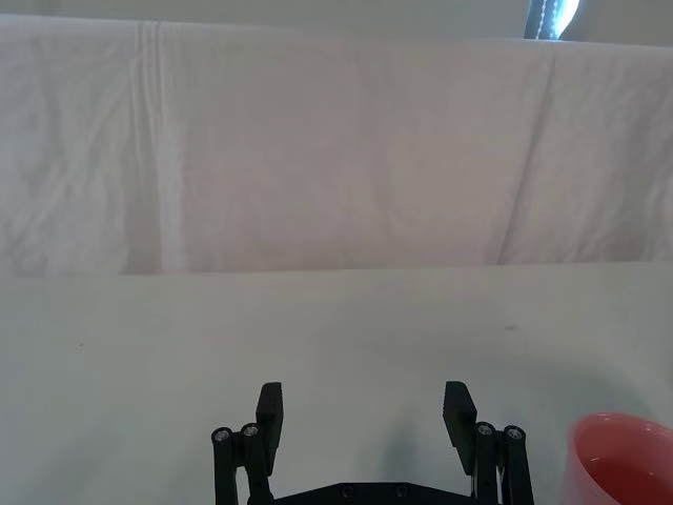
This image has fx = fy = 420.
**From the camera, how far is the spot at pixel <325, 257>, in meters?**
Around 0.628m

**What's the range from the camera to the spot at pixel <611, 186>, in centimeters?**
Around 63.6cm

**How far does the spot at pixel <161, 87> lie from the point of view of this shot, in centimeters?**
Around 49.6cm

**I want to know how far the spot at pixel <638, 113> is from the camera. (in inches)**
Around 23.0in

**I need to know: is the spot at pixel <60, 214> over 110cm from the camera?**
No

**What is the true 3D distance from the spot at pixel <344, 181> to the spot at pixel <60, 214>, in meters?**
Around 0.380m

